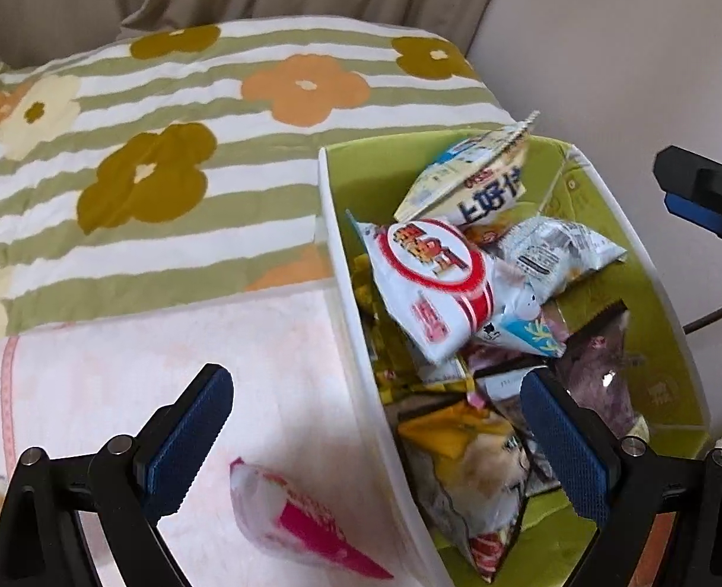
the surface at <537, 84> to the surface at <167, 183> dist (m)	1.006
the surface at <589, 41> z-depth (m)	0.630
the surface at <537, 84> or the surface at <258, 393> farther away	surface at <537, 84>
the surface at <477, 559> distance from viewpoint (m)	0.170
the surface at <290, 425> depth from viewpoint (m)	0.272
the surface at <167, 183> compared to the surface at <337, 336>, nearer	surface at <337, 336>
